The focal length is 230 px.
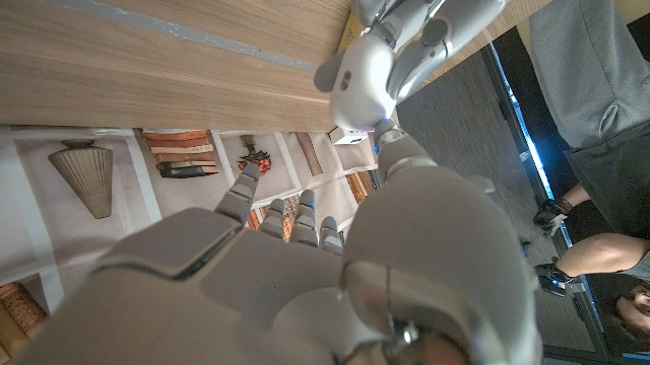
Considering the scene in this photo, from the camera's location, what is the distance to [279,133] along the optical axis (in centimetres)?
70.9

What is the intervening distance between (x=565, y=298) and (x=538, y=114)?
102.9cm

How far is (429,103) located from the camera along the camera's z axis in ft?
5.711

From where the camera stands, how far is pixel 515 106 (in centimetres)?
139.4

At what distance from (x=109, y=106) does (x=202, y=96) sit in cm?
14.8

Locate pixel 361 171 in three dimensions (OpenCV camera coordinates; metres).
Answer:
(0.128, -0.068, 0.909)

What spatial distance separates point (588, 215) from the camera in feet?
4.201

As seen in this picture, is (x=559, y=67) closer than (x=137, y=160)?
No

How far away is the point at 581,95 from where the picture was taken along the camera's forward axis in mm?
1106

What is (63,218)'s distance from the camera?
38.3 centimetres

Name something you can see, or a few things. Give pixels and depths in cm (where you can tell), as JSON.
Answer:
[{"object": "person", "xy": [589, 101], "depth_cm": 109.5}, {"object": "case", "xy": [352, 30]}]

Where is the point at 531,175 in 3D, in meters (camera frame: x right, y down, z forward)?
(1.256, -0.082, 1.398)

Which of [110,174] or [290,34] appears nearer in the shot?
[290,34]

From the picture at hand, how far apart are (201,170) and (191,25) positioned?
301mm

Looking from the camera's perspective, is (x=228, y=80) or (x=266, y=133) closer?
(x=228, y=80)

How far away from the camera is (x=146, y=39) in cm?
30.5

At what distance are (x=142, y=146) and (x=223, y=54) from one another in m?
0.267

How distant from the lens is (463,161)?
5.402 ft
